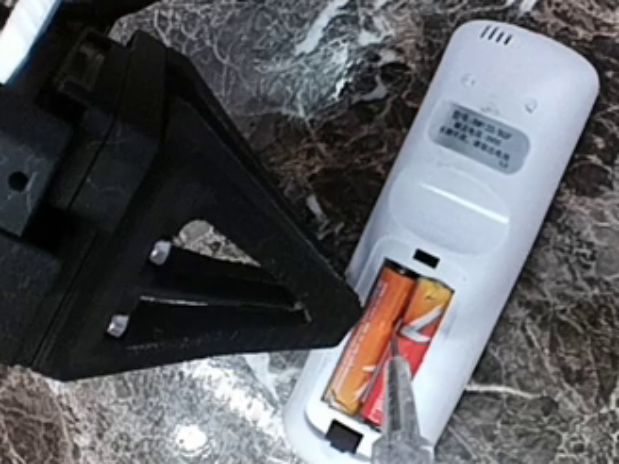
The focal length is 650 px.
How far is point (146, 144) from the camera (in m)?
0.096
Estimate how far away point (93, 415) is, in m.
0.224
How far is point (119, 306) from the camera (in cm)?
13.0
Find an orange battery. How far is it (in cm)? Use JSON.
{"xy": [395, 283], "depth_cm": 17.4}
